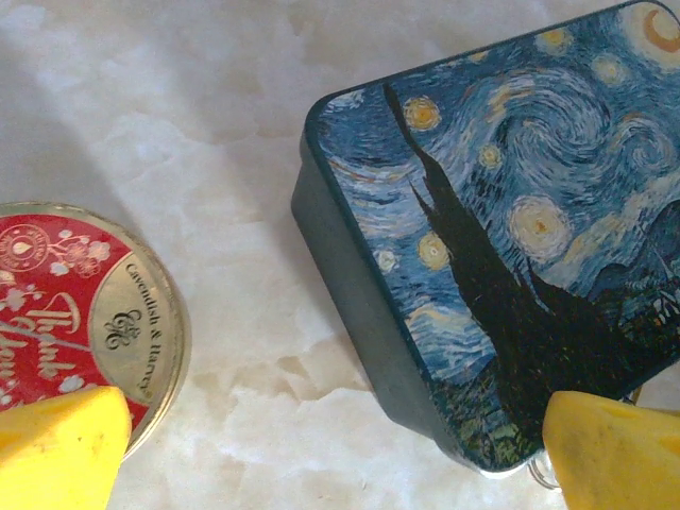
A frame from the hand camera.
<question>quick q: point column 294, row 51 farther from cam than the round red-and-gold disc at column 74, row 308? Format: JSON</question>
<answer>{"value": true}</answer>
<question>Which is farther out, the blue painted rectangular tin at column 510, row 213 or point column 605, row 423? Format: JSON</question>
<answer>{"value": "blue painted rectangular tin at column 510, row 213"}</answer>
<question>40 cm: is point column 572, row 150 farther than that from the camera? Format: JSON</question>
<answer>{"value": false}</answer>
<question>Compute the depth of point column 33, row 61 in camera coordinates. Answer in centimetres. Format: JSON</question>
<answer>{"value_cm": 19.4}</answer>
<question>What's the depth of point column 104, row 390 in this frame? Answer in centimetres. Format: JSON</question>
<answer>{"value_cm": 8.7}</answer>
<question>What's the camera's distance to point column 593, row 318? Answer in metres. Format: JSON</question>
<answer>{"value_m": 0.137}</answer>
